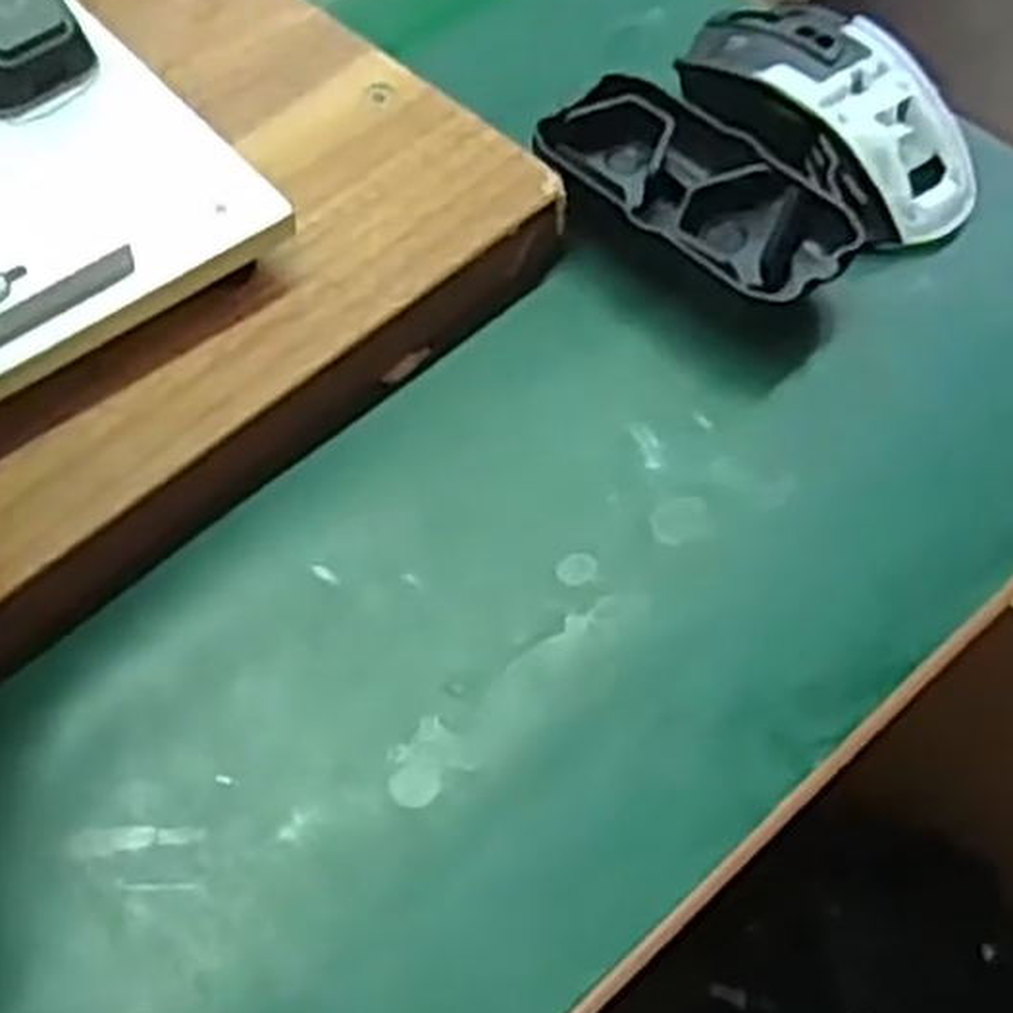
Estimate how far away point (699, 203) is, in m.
0.450
